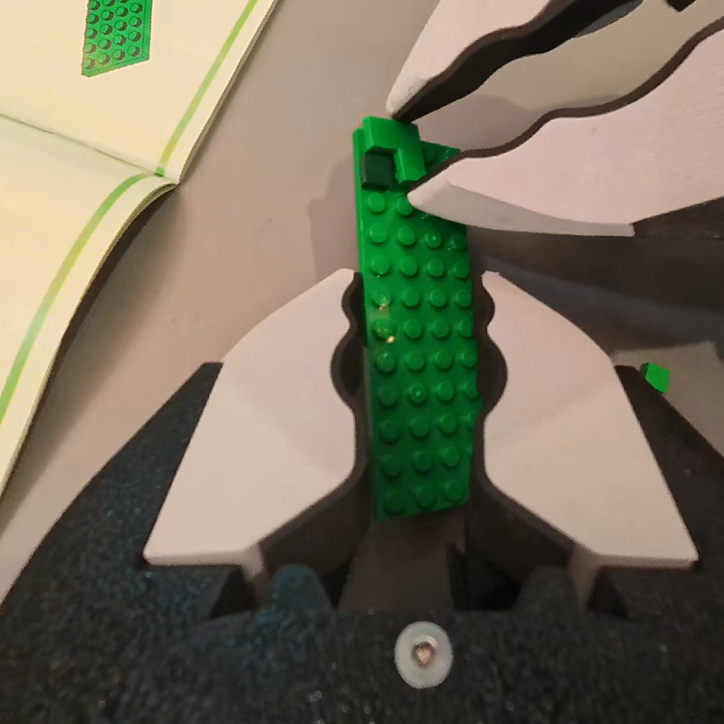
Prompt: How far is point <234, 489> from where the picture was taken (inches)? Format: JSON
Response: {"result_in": 2.9}

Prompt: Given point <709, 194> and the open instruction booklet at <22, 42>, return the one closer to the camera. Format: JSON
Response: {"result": "point <709, 194>"}

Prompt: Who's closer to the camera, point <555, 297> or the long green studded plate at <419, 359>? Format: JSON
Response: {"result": "long green studded plate at <419, 359>"}

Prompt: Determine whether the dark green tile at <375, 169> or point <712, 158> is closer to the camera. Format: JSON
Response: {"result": "point <712, 158>"}

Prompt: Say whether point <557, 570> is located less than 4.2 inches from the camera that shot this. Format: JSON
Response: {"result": true}

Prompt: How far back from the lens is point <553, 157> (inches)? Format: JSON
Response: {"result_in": 3.5}

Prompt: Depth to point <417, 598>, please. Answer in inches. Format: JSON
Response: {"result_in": 5.3}

